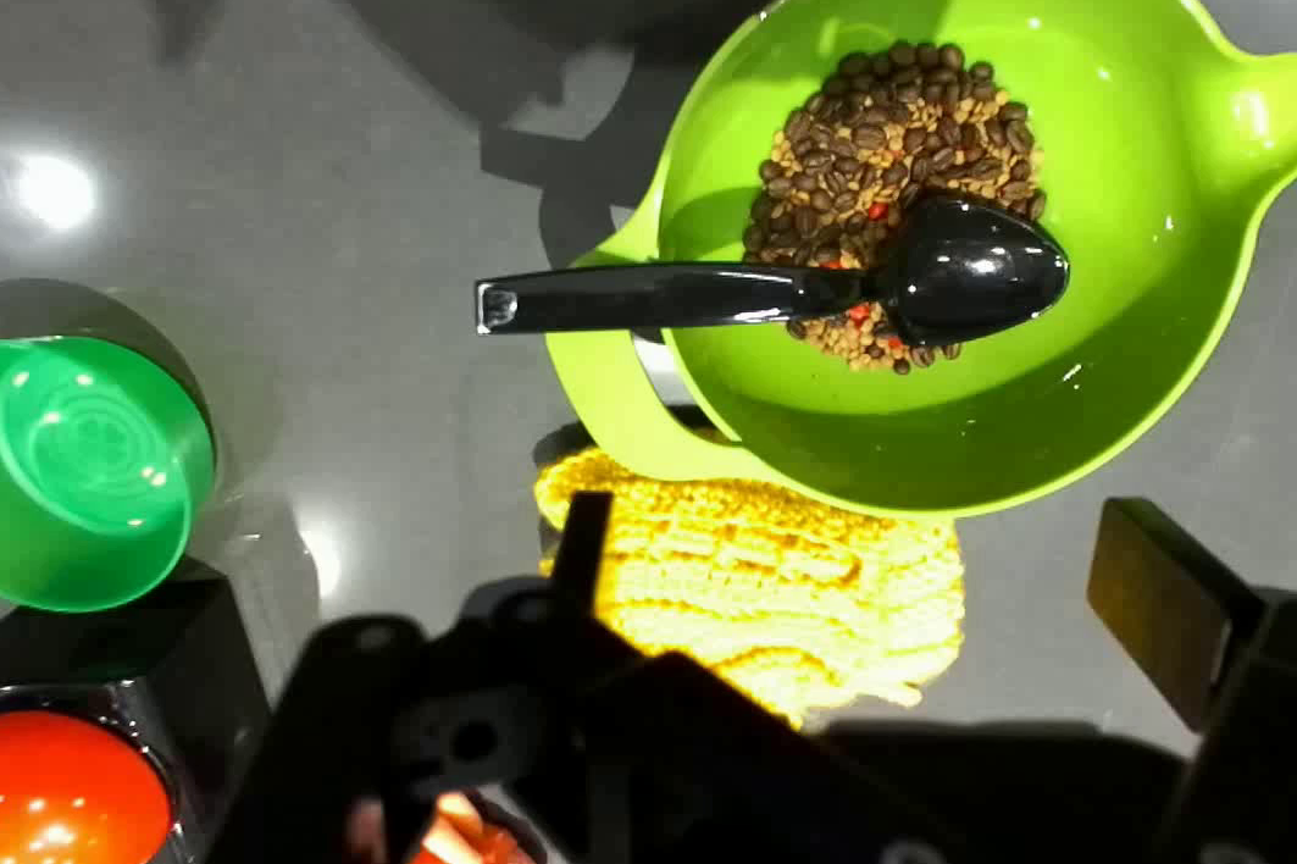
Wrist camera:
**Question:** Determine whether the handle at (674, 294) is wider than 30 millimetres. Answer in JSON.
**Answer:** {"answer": false}

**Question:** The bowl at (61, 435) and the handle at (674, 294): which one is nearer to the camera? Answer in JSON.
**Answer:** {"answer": "handle"}

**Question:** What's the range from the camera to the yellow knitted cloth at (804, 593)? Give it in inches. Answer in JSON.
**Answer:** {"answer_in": 14.4}

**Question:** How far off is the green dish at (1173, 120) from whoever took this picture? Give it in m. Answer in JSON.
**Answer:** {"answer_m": 0.318}

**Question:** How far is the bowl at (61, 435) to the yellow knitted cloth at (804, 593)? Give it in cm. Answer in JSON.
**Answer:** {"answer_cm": 33.4}

